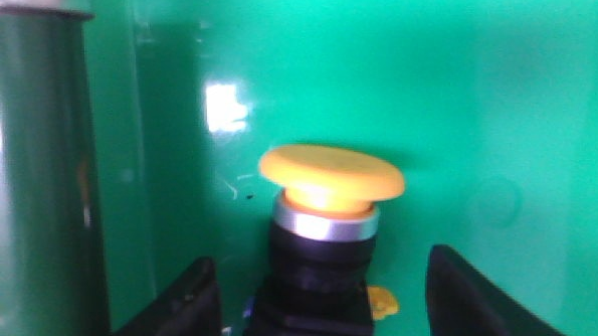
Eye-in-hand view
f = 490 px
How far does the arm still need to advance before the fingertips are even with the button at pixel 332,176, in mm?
13 mm
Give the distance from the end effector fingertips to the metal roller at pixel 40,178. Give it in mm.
66 mm
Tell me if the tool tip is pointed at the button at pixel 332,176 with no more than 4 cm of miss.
yep
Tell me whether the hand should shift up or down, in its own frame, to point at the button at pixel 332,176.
up
